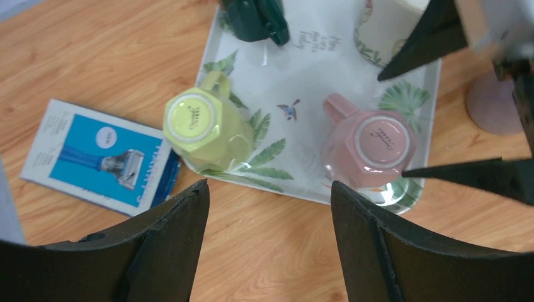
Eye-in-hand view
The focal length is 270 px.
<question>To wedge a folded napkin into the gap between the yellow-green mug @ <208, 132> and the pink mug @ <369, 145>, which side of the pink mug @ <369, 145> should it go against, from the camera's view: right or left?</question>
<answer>left</answer>
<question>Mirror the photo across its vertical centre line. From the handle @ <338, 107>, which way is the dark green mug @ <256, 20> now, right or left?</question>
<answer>right</answer>
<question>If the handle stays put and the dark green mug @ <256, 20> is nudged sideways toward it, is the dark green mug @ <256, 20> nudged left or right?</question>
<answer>right</answer>
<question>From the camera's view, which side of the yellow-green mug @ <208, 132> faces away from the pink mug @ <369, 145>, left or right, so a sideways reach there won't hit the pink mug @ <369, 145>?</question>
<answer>left</answer>
